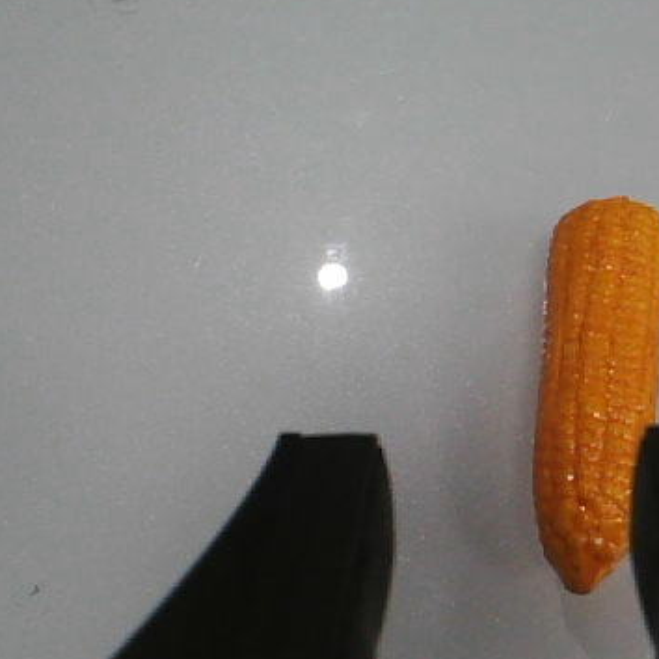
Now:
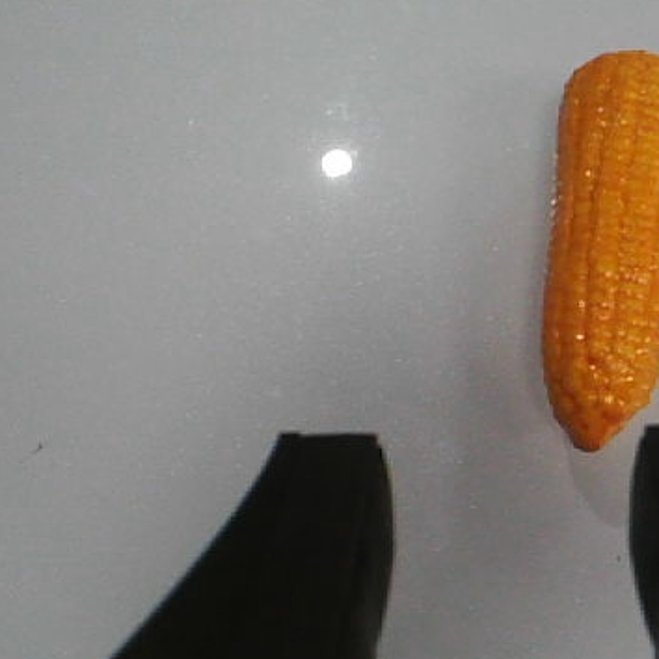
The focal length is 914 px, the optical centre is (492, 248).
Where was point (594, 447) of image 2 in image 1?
[585, 590]
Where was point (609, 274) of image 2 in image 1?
[597, 415]
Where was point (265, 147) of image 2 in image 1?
[266, 287]
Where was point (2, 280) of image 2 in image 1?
[6, 419]
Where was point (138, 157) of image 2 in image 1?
[144, 296]
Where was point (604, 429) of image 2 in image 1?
[594, 571]
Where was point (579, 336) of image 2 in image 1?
[569, 476]
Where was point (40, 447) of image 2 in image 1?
[35, 590]
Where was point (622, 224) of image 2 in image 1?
[609, 365]
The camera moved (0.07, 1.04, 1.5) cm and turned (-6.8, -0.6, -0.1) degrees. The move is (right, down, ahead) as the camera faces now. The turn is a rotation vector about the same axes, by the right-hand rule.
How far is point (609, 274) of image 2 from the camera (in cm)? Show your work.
In image 1: (597, 415)
Lens distortion: small
Corrected for the turn = (597, 415) rotated by (6.8, 0.6, 0.1) degrees = (605, 305)
Shift in y = 305 − 274 = 31 px
Pixels from centre = 305 − 248 = 57 px
Depth = (focal length × move down − pixels from centre × move ahead) ÷ shift = (914 × 1.04 − 57 × 1.5) ÷ 31 = (950.56 − 85.5) ÷ 31 = 865.06 ÷ 31 = 27.9 cm
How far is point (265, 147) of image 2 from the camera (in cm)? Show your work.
In image 1: (266, 287)
Lens distortion: small
Corrected for the turn = (266, 287) rotated by (6.8, 0.6, 0.1) degrees = (276, 178)
Shift in y = 178 − 147 = 31 px
Pixels from centre = 178 − 248 = -70 px
Depth = (focal length × move down − pixels from centre × move ahead) ÷ shift = (914 × 1.04 − (-70) × 1.5) ÷ 31 = (950.56 − (-105)) ÷ 31 = 1055.56 ÷ 31 = 34.1 cm
